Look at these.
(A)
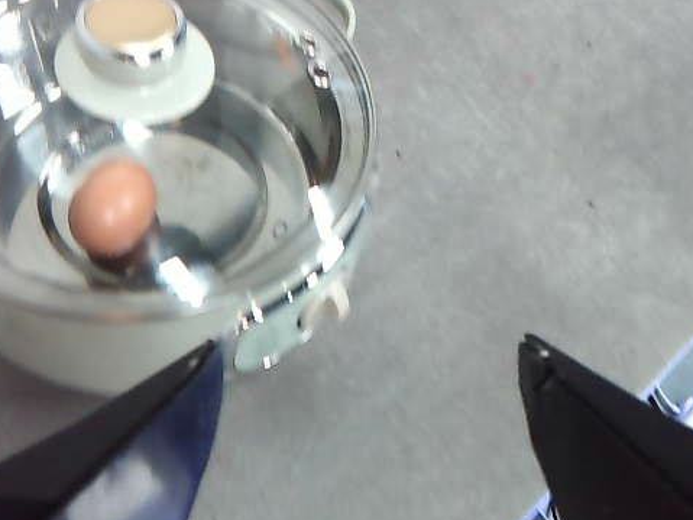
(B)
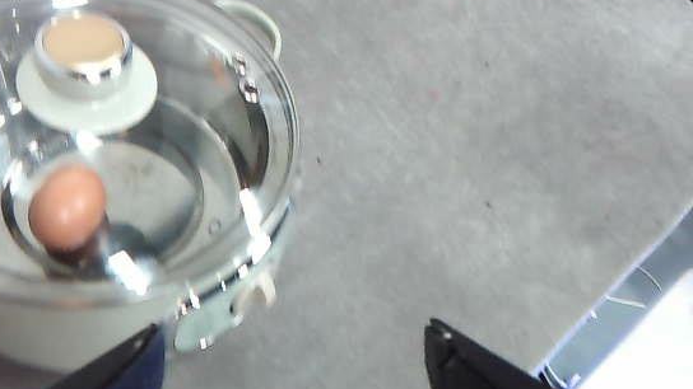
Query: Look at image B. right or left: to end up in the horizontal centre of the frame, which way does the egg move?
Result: right
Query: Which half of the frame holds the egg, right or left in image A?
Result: left
